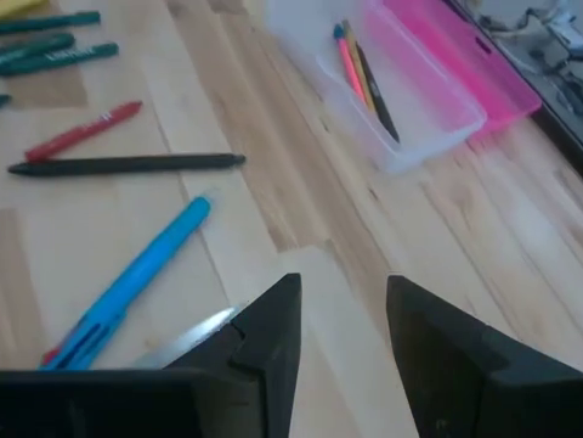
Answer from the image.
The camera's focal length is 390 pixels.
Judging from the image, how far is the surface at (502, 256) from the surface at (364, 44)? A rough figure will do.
27 cm
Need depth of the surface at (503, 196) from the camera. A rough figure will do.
38 cm
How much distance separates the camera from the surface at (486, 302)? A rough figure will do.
30 cm
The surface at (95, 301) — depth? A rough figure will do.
22 cm
